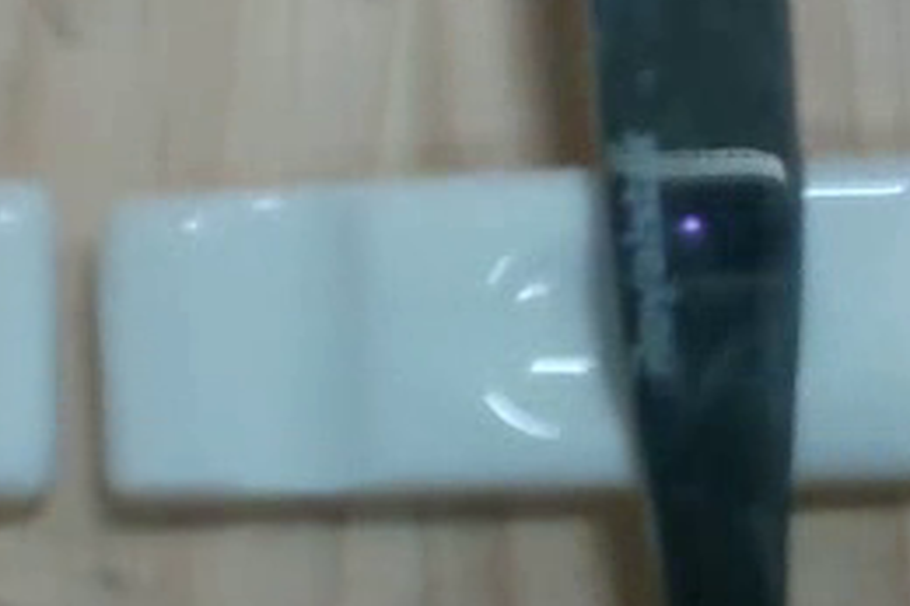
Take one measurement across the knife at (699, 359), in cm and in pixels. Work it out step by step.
Physical span ≈ 1.8 cm
Edge pixels: (617, 365), (799, 352)
Span in the image = √((799 − 617)² + (365 − 352)²) = 182 px
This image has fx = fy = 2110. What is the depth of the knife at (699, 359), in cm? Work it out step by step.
Depth = focal length × physical span / span in the image = 2110 × 1.8 / 182 = 20.9 cm
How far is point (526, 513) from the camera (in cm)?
22.4
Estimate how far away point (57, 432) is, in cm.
22.1
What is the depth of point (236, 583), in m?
0.23
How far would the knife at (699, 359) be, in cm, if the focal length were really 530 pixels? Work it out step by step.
Depth = focal length × physical span / span in the image = 530 × 1.8 / 182 = 5.2 cm
